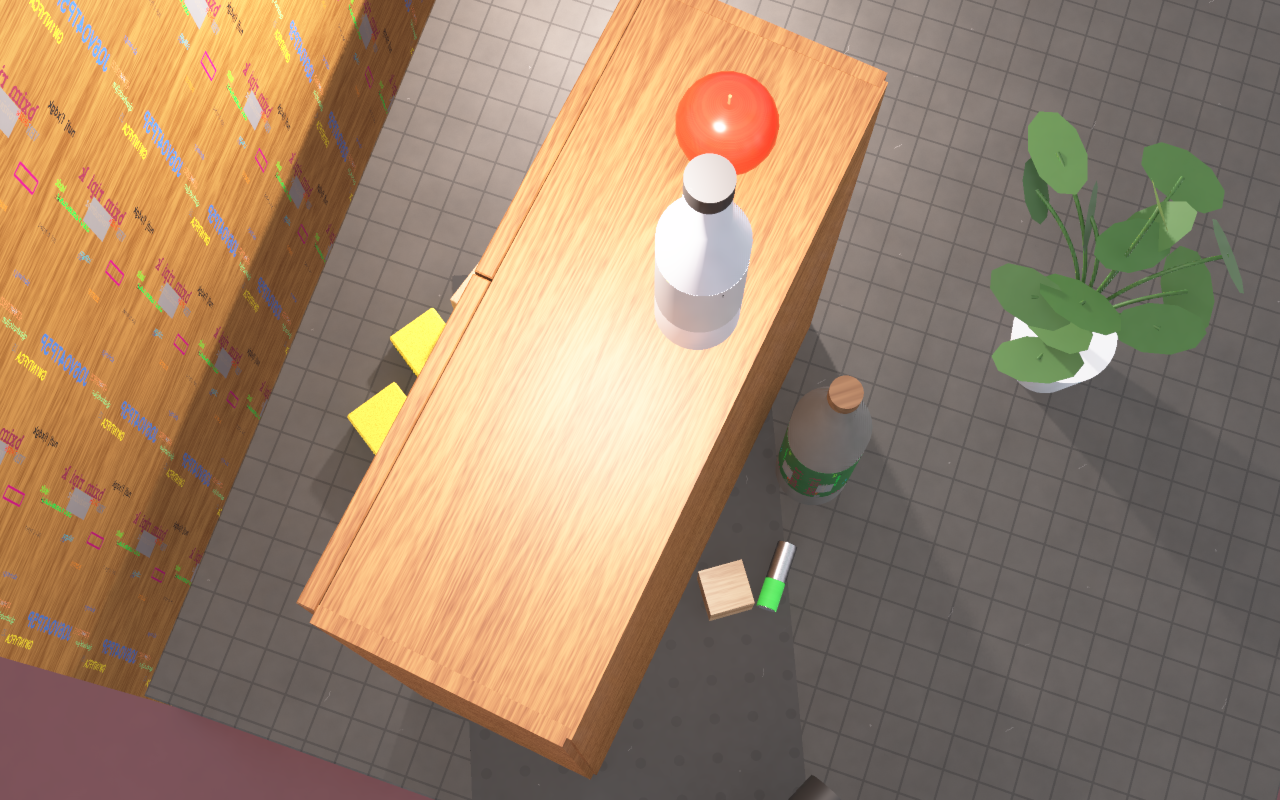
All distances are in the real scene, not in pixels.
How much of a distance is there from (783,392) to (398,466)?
69.0cm

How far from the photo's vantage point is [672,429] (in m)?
1.11

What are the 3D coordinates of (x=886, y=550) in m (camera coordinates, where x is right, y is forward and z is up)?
(0.254, 1.667, -0.155)

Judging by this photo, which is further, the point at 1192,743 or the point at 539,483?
the point at 1192,743

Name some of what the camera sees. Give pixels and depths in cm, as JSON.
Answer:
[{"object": "bottle", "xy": [702, 257], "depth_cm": 96.9}, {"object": "cube", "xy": [725, 590], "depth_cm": 161.1}]

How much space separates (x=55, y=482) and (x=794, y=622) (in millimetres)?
747

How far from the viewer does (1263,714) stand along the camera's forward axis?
162.3 centimetres

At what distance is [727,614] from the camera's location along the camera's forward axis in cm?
163.7

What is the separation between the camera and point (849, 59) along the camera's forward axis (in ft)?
3.87

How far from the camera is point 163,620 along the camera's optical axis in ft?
6.65

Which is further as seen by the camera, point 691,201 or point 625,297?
point 625,297

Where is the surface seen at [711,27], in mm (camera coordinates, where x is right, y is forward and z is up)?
(52, 1188, 273)

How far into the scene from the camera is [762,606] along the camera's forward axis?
1.64 meters

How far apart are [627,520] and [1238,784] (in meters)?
0.85

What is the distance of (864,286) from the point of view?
5.718ft

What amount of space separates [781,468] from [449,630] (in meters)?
0.63

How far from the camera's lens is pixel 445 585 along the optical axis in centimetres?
108.0

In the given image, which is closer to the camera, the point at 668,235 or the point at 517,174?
the point at 668,235
